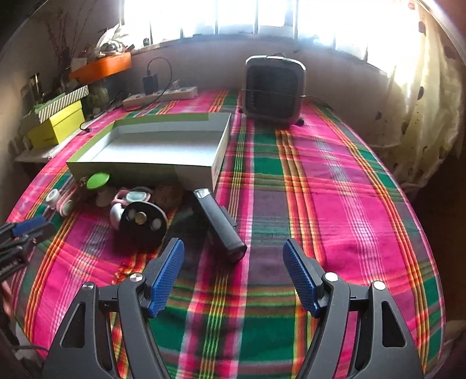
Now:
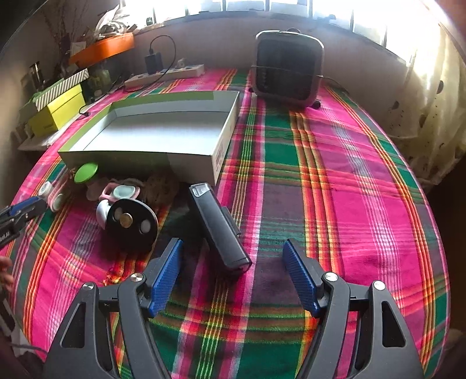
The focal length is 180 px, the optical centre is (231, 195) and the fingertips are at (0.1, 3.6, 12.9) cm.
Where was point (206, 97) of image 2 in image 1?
[201, 118]
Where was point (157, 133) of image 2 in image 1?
[160, 148]
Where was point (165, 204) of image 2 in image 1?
[172, 207]
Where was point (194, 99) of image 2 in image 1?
[190, 120]
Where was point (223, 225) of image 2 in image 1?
[223, 220]
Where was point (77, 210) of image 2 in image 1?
[87, 215]
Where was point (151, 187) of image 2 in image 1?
[160, 192]
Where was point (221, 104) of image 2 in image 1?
[215, 125]
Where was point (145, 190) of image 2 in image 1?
[153, 196]
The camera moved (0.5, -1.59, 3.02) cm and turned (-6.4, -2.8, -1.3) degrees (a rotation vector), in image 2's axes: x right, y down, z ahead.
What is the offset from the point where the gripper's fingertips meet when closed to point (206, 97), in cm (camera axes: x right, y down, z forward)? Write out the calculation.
Same point in image 1: (201, 118)
Lens distortion: too large to triangulate
Depth ~ 23.1 cm
Right of the camera ~ -3.6 cm
Down from the camera ~ -14.3 cm
From the fingertips = (right, down, depth) - fingertips = (-3.6, -14.3, 23.1) - (0.1, 3.6, 12.9) = (-3.7, -17.9, 10.2) cm
Would closing now pinch that exact spot? no
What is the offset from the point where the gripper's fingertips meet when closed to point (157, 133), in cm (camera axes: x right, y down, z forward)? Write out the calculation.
Same point in image 1: (160, 148)
Lens distortion: too large to triangulate
Depth ~ 22.0 cm
Right of the camera ~ -10.1 cm
Down from the camera ~ -8.5 cm
From the fingertips = (right, down, depth) - fingertips = (-10.1, -8.5, 22.0) - (0.1, 3.6, 12.9) = (-10.2, -12.1, 9.1) cm
Would closing now pinch that exact spot? no
